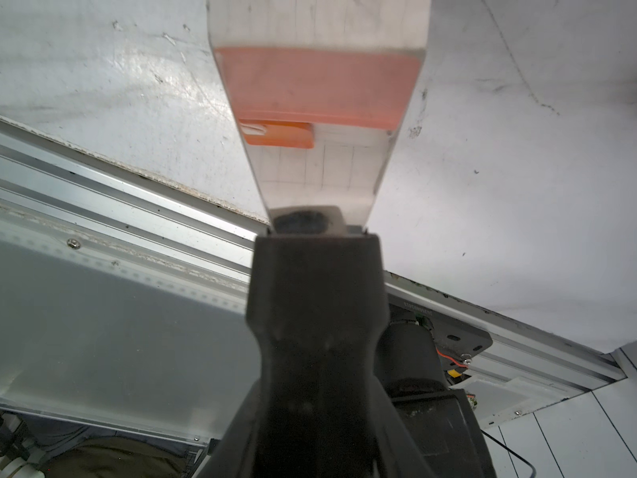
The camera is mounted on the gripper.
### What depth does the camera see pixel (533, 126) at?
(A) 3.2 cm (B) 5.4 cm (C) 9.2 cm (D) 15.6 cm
D

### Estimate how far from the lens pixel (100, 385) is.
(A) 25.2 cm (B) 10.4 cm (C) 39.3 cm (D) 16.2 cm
C

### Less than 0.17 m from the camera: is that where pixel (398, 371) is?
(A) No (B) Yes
A

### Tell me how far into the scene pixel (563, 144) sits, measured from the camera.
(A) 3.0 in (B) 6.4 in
B

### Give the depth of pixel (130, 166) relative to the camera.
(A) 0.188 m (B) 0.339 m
A

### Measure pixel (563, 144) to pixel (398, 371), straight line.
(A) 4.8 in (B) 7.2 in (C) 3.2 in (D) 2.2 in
B

